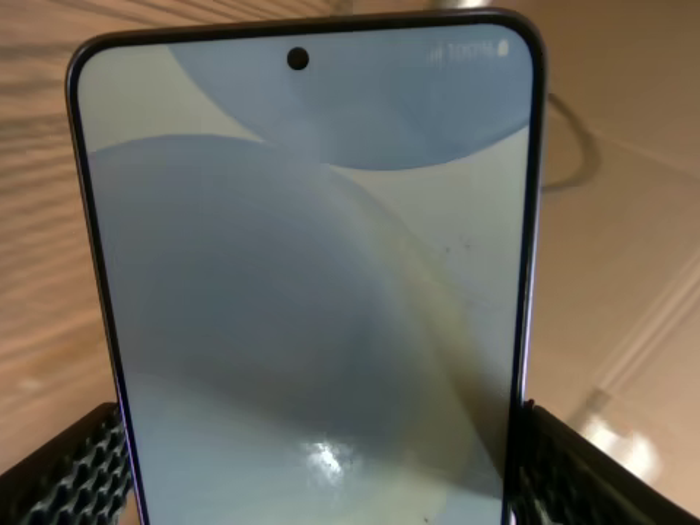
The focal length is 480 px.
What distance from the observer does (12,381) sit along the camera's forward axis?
180 millimetres

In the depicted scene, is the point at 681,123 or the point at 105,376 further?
the point at 681,123

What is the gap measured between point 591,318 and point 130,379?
3.007 ft

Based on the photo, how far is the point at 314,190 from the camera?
0.077 m

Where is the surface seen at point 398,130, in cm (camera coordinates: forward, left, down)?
(7.5, -0.7, -2.1)

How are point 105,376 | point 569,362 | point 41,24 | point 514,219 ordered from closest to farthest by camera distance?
point 514,219 < point 41,24 < point 105,376 < point 569,362

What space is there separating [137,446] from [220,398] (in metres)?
0.020

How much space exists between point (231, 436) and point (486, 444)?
0.047 metres

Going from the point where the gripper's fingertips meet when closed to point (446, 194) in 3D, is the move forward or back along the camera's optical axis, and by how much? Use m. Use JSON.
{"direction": "back", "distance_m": 0.017}

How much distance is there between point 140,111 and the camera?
71 mm

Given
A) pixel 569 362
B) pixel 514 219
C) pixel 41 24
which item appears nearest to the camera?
pixel 514 219

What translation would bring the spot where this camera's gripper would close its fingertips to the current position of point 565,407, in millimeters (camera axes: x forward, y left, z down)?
(833, -413, 240)

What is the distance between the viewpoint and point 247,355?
84 millimetres

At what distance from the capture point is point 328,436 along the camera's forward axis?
3.48 inches

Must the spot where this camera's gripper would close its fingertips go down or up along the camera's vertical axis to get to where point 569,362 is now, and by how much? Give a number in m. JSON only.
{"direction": "down", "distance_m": 0.150}

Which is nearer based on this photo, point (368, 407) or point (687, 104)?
point (368, 407)

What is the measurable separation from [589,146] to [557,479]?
2.781 ft

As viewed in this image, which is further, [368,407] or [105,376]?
[105,376]

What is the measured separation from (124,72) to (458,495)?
0.095 meters

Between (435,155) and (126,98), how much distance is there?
0.049 metres

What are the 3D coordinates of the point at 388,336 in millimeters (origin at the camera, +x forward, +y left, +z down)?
(84, -7, 13)

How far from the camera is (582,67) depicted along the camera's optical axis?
785 mm

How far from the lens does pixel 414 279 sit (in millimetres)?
81

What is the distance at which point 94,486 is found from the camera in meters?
0.079

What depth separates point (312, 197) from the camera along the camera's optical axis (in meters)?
0.077

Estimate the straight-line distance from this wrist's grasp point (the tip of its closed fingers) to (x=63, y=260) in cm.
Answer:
13.3

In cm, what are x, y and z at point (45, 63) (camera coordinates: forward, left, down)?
(13.0, 8.9, -5.8)
